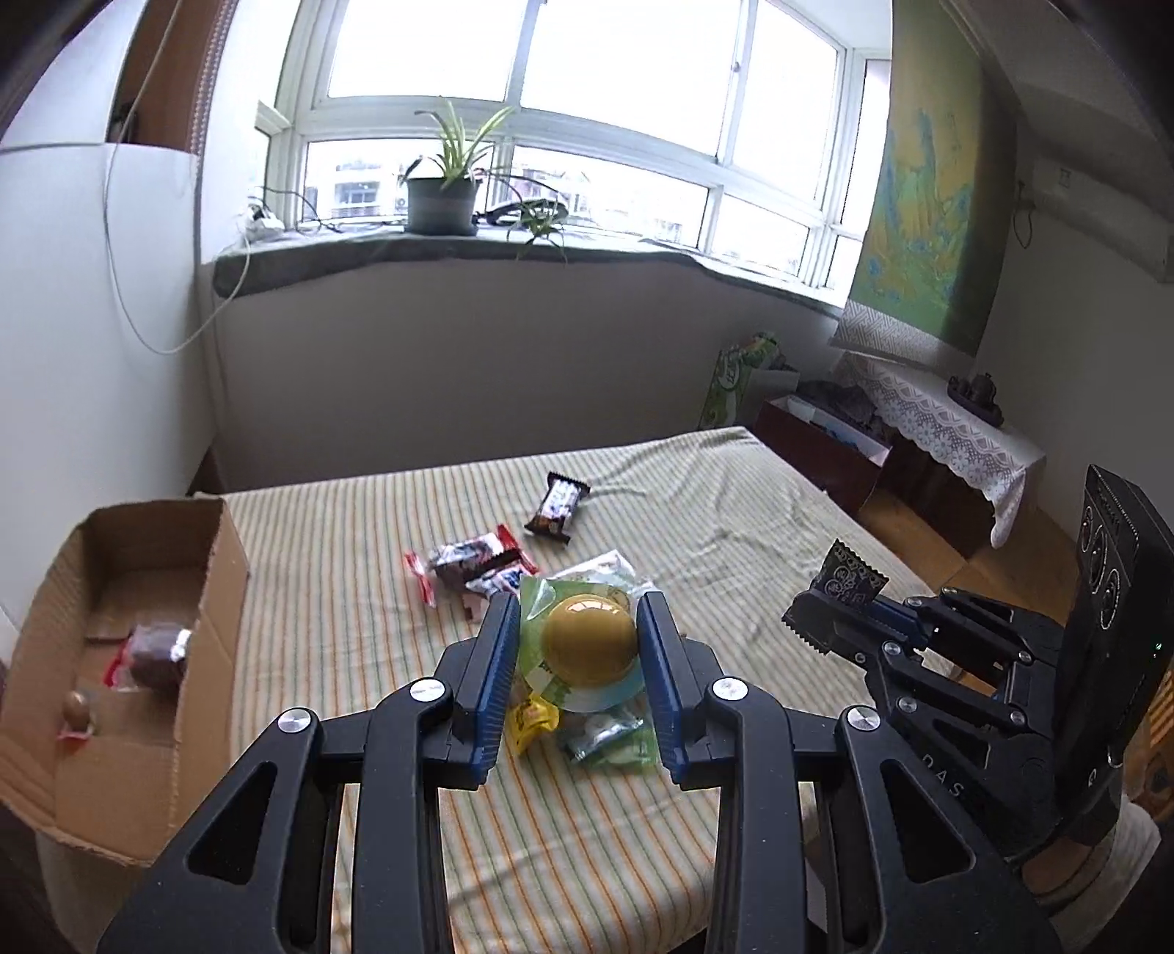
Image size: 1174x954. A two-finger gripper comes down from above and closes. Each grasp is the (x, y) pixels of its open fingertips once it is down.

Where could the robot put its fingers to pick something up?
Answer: [[412, 550], [434, 626]]

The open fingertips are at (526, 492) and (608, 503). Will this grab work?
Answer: Yes

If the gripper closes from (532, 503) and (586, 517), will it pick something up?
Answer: Yes

